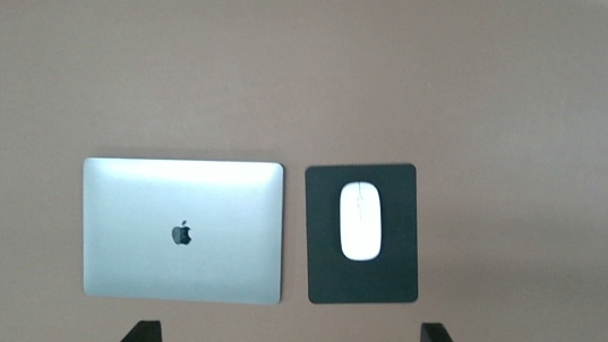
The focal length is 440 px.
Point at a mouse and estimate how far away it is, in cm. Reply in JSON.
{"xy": [360, 221], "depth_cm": 63.7}
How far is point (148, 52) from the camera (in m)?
0.658
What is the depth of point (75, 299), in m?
0.676
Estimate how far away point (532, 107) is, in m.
0.640
